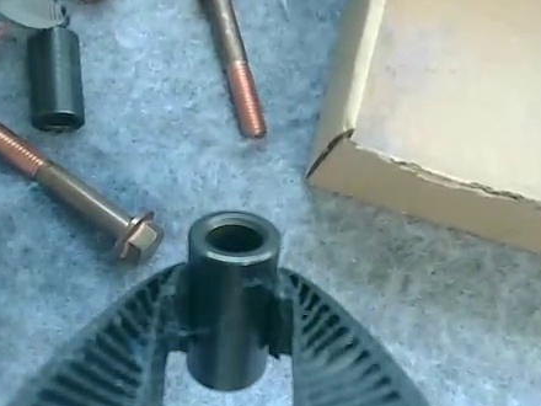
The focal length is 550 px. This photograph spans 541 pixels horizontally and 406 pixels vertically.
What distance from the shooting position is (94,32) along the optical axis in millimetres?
212

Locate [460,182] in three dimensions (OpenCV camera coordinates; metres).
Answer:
(0.057, -0.006, 0.168)

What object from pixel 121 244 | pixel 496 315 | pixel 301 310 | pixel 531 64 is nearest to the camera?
pixel 301 310

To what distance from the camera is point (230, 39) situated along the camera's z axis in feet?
0.69

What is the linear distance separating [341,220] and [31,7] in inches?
5.06

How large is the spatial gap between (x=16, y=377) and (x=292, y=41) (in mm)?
158

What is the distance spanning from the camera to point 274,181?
0.21 metres

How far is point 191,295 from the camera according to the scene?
0.371 feet

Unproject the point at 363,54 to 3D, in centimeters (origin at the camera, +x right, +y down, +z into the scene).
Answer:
(2.8, -4.5, 16.7)

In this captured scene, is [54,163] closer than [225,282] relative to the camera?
No

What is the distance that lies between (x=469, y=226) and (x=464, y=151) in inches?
1.30

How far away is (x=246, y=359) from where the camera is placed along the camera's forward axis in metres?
0.12

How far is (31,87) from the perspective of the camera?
7.56 inches

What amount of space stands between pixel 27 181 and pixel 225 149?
71mm

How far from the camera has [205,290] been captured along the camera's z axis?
0.357 ft

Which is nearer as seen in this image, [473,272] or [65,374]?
[65,374]

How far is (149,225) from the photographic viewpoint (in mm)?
185

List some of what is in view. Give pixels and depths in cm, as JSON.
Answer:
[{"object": "sleeve", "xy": [234, 302], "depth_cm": 10.8}]
